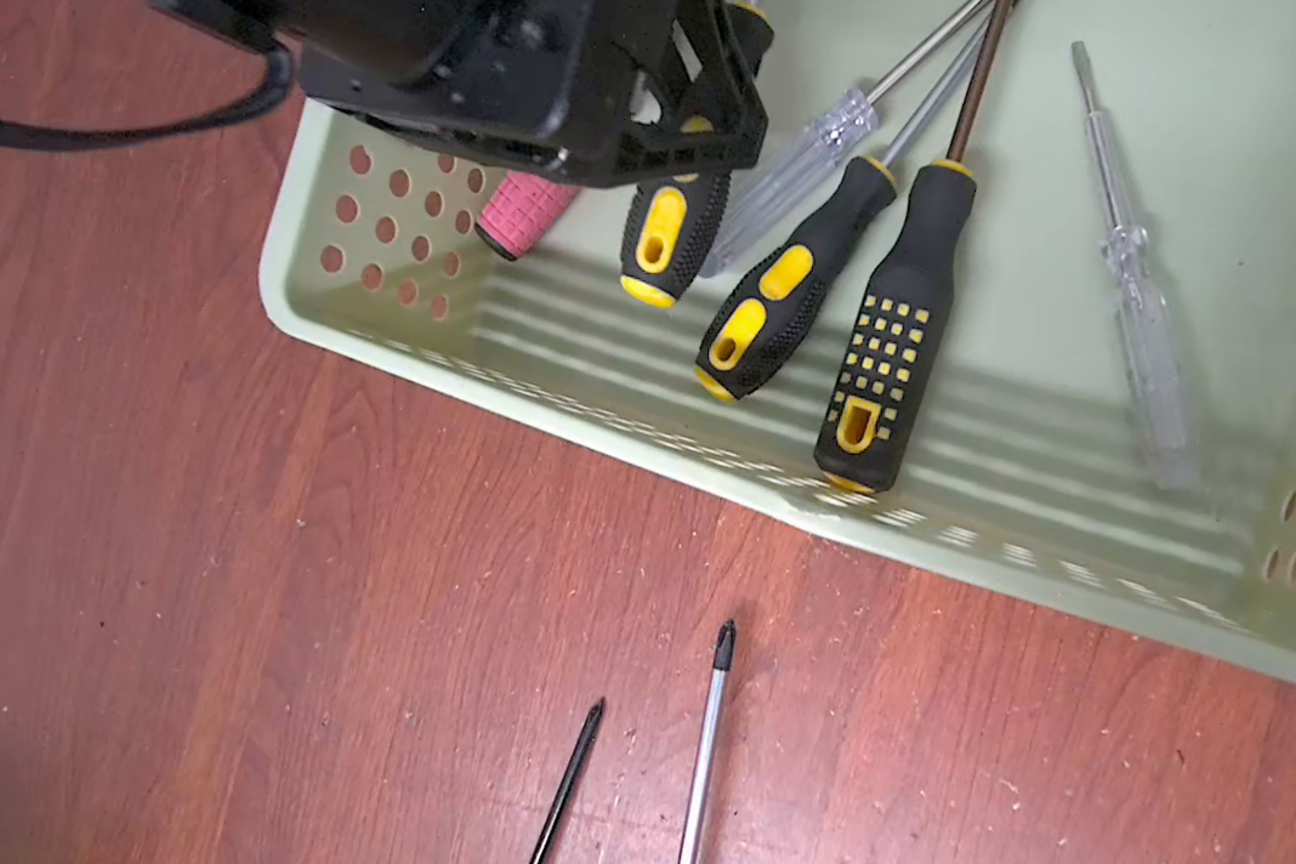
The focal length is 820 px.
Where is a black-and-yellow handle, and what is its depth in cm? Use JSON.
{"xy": [771, 310], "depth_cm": 25.1}
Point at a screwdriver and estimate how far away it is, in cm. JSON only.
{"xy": [908, 294], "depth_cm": 23.7}
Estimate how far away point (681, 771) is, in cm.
27.2
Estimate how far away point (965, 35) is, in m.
0.263
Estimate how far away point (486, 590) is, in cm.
29.8
